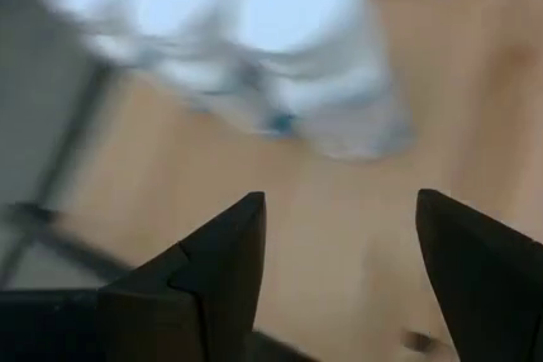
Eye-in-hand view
> Quick one: gripper-relative move to the white bottle at [305, 28], all three components (cm)? Answer in a sentence.
It needs 0.9 cm left, 4.5 cm up and 2.0 cm forward.
